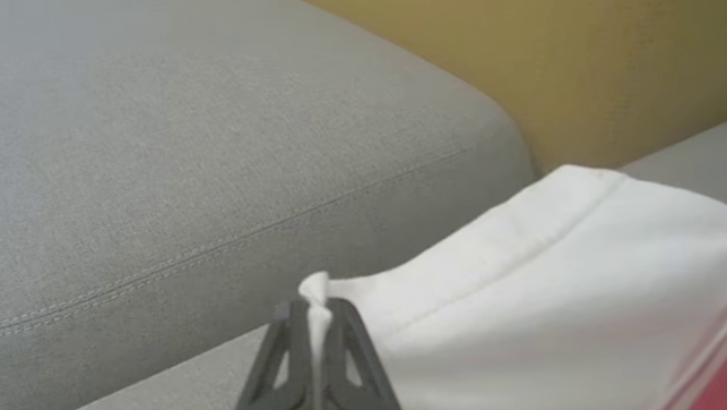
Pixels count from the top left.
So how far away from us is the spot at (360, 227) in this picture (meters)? ~0.452 meters
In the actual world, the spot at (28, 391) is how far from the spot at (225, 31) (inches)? ~18.5 inches
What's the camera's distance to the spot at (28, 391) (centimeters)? ~33.8 centimeters
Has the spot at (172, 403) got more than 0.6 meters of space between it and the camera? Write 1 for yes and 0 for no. 0
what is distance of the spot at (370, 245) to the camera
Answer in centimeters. ~45.6 centimeters
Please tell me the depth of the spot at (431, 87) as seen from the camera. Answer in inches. ~22.4 inches
